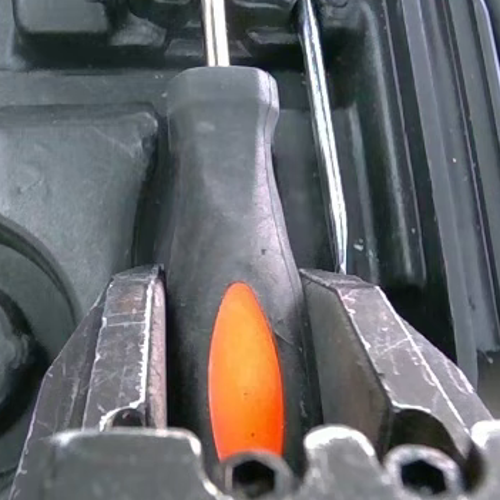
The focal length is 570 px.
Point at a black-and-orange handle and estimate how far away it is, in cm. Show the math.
Location: (232, 315)
Edge pixels: (167, 274), (292, 260)
Apparent size = sqrt((292 - 167)^2 + (274 - 260)^2) = 126 px
True size: about 2.0 cm
Depth = focal length * true size / apparent size = 570 * 2.0 / 126 = 9.0 cm
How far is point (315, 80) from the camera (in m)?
0.127
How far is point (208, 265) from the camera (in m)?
0.089
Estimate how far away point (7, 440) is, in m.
0.105
